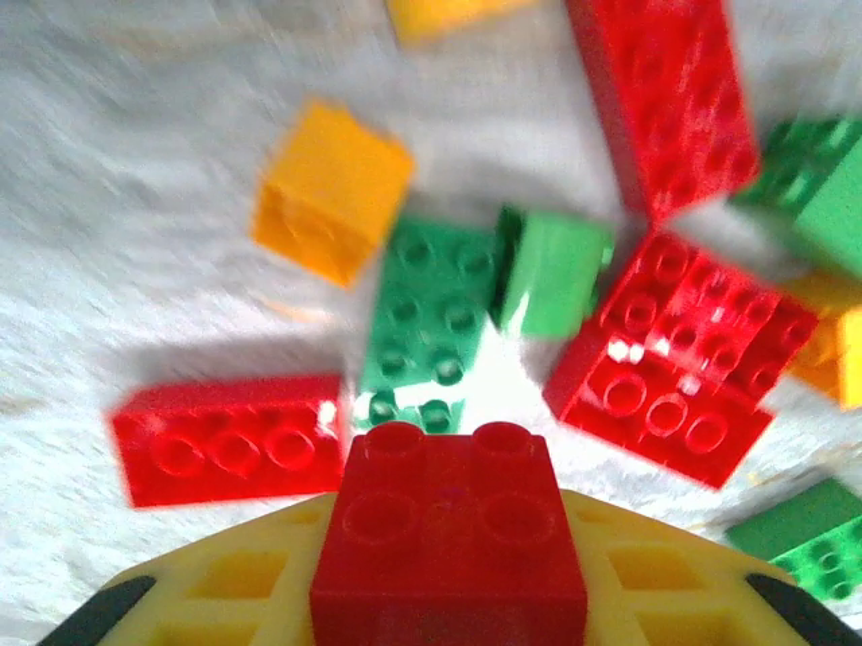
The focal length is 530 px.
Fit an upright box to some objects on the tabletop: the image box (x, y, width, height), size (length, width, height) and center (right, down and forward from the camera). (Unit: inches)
orange toy brick: [252, 100, 163, 187]; [1.6, 1.2, 1.2]; [-1.0, -1.3, 5.4] in
green toy brick: [492, 206, 122, 132]; [1.3, 1.2, 1.2]; [1.3, -0.6, 5.9] in

